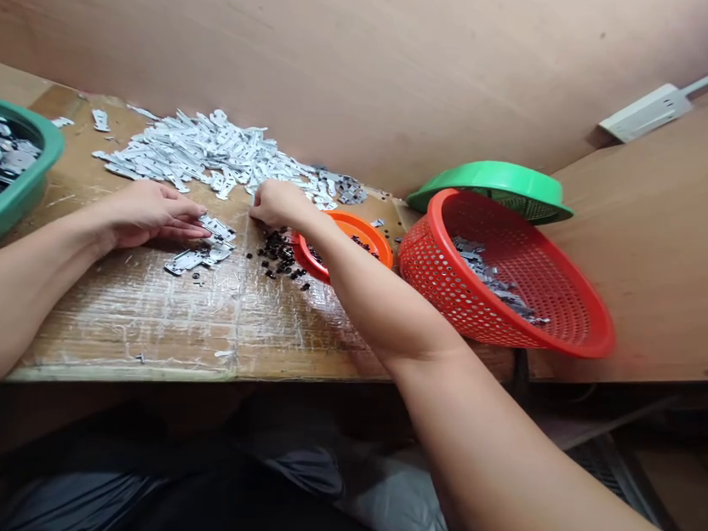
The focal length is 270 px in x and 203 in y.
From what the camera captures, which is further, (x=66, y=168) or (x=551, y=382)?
(x=551, y=382)

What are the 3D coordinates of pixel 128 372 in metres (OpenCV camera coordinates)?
(-0.219, 0.140, 0.213)

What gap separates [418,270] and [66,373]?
48.9 centimetres

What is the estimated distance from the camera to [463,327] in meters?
0.49

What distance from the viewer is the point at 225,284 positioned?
0.33m

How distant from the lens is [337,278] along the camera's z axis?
1.113 ft

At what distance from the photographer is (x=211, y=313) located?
0.30 m

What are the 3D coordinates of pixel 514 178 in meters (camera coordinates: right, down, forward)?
(0.272, -0.200, 0.598)

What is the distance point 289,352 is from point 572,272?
64.5 centimetres

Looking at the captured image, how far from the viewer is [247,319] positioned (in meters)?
0.32

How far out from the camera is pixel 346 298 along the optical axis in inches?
13.24

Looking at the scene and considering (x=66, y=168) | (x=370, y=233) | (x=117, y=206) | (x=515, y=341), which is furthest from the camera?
(x=370, y=233)

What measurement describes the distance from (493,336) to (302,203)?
386 mm

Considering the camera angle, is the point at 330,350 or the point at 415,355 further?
the point at 330,350

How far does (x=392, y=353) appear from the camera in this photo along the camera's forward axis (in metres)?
0.31

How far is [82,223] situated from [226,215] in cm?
22.5

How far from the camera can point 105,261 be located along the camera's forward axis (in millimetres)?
258

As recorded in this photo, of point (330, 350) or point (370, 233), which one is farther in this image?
point (370, 233)

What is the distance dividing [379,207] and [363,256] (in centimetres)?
39.6

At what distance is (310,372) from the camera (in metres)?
0.33

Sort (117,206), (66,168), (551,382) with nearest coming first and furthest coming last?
(117,206) → (66,168) → (551,382)

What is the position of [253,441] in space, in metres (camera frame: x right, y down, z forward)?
(-0.156, 0.379, 0.389)

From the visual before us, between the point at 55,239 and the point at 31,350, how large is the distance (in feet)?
0.46
